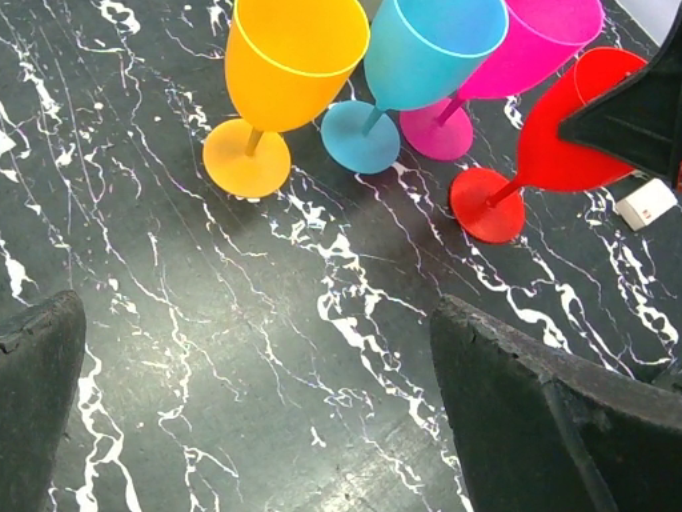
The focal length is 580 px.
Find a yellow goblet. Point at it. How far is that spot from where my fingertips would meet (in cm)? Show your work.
Where the fingertips would meet: at (256, 303), depth ≈ 14.9 cm
Yellow goblet: at (297, 48), depth ≈ 40.1 cm
Ahead = object depth - fingertip depth = 40.1 - 14.9 = 25.2 cm
Right of the fingertips ≈ 2.5 cm
Down from the fingertips ≈ -14.7 cm
Straight-line distance = √(ahead² + right² + down²) = √(25.2² + 2.5² + (-14.7)²) = 29.3 cm
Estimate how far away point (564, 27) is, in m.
0.426
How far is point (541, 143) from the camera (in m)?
0.405
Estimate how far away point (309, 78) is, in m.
0.325
